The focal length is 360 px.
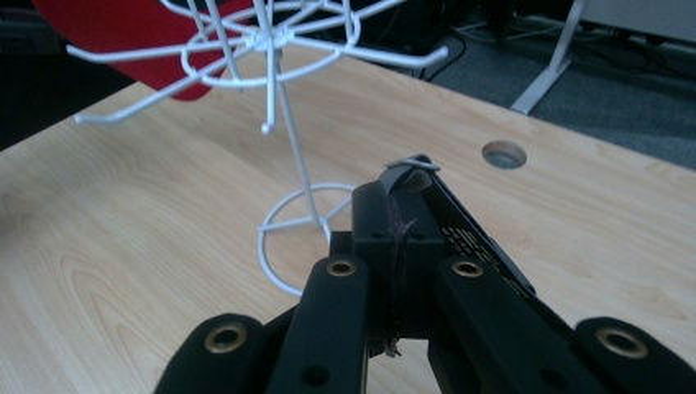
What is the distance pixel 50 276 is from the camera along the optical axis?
1.127 feet

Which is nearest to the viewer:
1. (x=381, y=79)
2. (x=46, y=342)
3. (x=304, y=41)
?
(x=304, y=41)

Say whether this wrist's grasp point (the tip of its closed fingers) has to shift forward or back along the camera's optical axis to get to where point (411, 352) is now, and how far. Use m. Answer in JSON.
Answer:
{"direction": "forward", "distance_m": 0.168}

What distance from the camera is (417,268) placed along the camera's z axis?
0.081 meters

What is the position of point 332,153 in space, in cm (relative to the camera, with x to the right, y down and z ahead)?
(-1.7, -5.4, 43.5)

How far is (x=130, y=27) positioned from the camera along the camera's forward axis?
0.299 meters

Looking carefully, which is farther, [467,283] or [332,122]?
[332,122]

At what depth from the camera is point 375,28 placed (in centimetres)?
168.3

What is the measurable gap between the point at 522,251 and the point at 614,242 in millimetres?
87

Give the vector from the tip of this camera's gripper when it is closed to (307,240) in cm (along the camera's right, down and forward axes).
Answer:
(-4.7, 3.4, 24.1)

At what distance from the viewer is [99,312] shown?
1.037ft

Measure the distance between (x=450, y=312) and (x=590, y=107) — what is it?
5.387ft

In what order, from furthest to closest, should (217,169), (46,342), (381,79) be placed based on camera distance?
(381,79) > (217,169) > (46,342)

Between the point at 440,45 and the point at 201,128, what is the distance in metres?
1.610

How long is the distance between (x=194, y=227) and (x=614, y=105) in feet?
5.253

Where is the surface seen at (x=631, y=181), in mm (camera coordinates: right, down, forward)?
(303, -17, 375)

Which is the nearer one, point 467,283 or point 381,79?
point 467,283

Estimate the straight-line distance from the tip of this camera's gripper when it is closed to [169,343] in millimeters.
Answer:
265

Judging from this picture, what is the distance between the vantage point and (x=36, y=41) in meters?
0.304

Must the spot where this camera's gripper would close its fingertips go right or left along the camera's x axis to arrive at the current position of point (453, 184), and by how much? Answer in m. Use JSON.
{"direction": "right", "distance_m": 0.108}

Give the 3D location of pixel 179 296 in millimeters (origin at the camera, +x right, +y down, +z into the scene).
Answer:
(-151, 89, 322)

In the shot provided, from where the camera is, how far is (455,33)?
184.7cm

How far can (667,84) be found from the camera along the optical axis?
1425 mm

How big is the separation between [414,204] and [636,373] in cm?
6.0

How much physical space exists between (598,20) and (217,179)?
5.087ft

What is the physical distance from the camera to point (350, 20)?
8.10 inches
